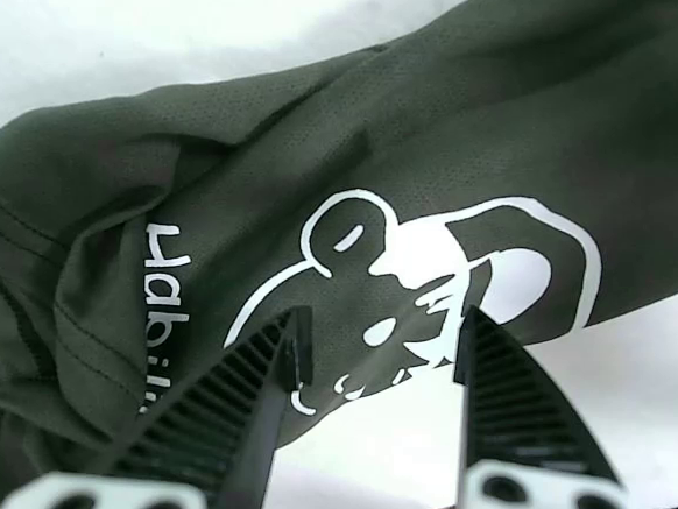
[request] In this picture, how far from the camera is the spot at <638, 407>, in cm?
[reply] 24.1
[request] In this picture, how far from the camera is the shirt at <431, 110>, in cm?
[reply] 14.6
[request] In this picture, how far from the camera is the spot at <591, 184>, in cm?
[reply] 15.8
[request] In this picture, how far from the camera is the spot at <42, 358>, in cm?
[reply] 18.0
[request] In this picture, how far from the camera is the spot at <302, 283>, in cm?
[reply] 15.9
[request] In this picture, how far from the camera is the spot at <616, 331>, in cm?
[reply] 21.9
